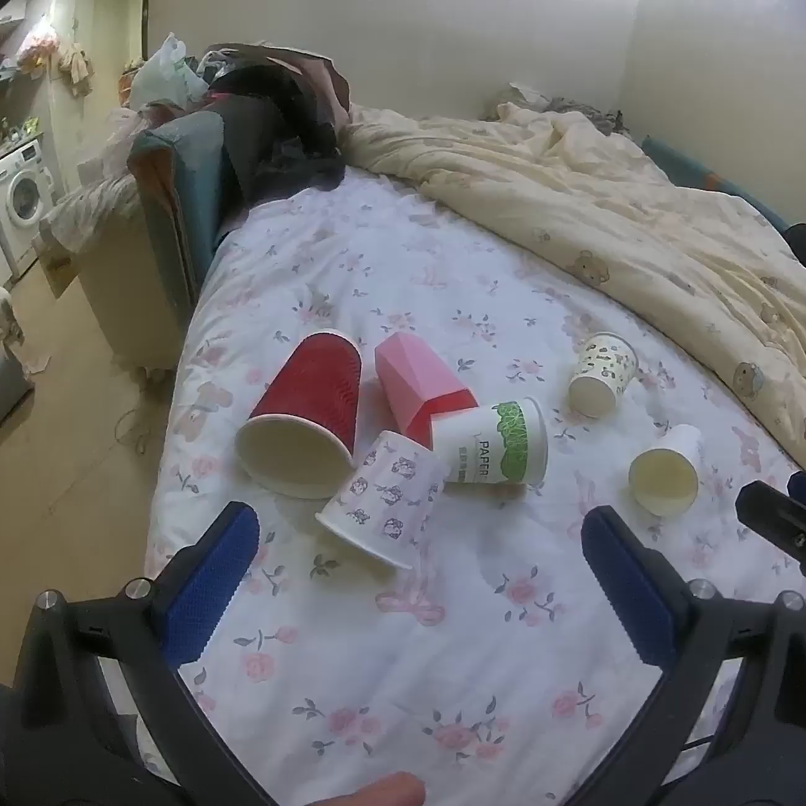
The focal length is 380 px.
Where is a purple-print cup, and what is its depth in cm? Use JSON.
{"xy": [383, 500], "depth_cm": 21.6}
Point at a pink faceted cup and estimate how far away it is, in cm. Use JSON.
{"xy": [423, 385], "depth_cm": 29.2}
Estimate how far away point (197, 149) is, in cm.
35.2
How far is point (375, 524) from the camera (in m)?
0.209
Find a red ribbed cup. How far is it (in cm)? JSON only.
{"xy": [305, 422], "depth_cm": 23.1}
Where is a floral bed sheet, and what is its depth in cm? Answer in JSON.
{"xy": [405, 651], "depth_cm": 21.0}
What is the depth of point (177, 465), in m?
0.260
